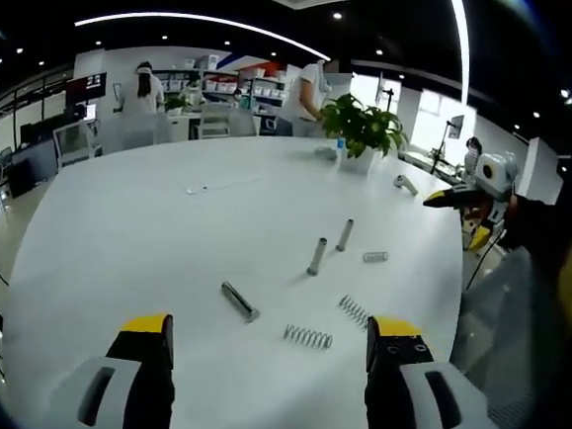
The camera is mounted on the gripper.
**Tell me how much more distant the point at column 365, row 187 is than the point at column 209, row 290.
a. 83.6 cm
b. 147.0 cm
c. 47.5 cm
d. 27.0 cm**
c. 47.5 cm

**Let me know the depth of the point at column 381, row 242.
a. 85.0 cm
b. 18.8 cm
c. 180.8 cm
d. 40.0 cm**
d. 40.0 cm

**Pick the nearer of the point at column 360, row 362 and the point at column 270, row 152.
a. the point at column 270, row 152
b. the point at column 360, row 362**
b. the point at column 360, row 362

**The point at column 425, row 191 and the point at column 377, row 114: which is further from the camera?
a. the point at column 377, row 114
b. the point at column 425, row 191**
b. the point at column 425, row 191

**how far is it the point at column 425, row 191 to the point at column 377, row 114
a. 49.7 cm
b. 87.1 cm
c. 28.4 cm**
a. 49.7 cm

